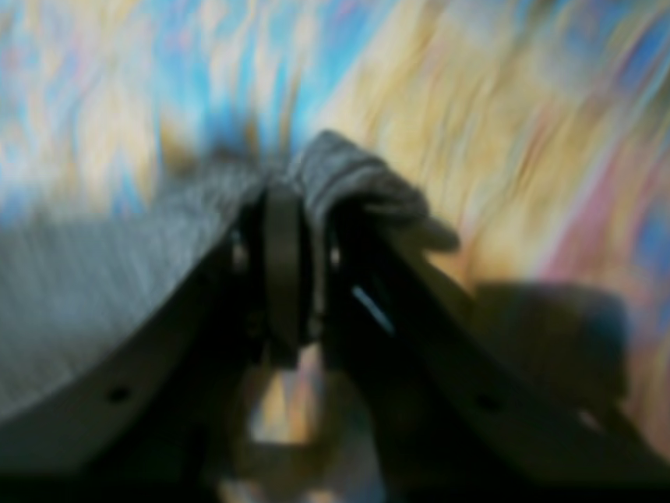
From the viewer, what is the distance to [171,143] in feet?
0.56

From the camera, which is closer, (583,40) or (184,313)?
(184,313)

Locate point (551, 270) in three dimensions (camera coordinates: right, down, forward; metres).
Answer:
(0.074, 0.007, 0.153)

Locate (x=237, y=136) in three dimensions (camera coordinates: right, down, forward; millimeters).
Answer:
(-40, -47, 170)

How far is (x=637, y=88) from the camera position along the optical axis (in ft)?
0.53

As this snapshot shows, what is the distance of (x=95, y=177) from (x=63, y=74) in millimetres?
53

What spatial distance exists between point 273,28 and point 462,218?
0.11 metres

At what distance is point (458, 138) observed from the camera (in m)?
0.16

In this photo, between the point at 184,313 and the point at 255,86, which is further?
the point at 255,86

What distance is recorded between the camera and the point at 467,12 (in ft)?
0.56

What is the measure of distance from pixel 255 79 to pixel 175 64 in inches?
1.46

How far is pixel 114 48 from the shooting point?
181 millimetres

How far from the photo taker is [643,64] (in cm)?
16.4

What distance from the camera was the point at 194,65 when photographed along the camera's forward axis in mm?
177

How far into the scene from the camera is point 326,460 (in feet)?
0.48

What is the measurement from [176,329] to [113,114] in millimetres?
144

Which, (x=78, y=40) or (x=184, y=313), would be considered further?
(x=78, y=40)

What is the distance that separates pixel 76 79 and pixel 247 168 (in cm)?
9.1

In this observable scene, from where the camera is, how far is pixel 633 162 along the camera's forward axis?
0.16m

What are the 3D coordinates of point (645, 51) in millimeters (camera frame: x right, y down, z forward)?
(114, -74, 165)

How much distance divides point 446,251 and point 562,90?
7.5 cm
